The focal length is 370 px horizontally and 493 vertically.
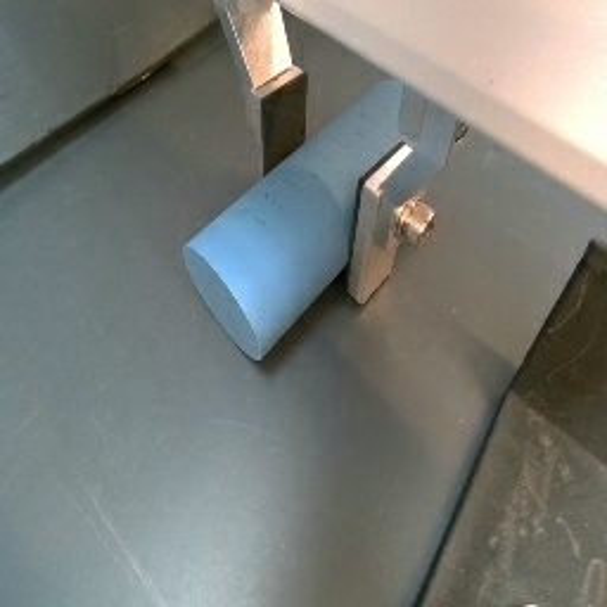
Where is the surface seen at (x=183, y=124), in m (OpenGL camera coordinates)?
(-0.057, 0.070, -0.188)

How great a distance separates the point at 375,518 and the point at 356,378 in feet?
0.11

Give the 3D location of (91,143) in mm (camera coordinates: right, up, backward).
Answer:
(-102, 61, -183)

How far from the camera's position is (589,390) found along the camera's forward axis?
10.6cm

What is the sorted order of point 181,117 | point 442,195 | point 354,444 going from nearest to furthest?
1. point 354,444
2. point 442,195
3. point 181,117

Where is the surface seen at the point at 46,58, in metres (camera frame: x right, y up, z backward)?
(-0.117, 0.087, -0.173)

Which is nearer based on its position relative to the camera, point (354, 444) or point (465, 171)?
point (354, 444)

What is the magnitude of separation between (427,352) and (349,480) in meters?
0.04

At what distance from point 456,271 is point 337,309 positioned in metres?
0.05

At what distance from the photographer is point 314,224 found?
0.13 m

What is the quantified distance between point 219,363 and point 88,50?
144 millimetres

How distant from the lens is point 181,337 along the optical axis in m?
0.14

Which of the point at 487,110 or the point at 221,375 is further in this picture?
the point at 221,375

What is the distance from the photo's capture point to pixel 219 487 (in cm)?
11.2

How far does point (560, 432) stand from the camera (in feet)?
0.36

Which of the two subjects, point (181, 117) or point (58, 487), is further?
point (181, 117)

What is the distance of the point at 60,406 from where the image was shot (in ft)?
0.41

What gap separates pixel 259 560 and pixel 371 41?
3.94 inches

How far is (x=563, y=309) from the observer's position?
4.24 inches

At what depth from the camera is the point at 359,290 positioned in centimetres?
13.3

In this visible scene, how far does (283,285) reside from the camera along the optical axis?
12.3 cm

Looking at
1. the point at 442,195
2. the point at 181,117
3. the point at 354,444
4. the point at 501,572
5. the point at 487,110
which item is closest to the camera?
the point at 487,110

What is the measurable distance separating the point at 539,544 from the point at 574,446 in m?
0.03
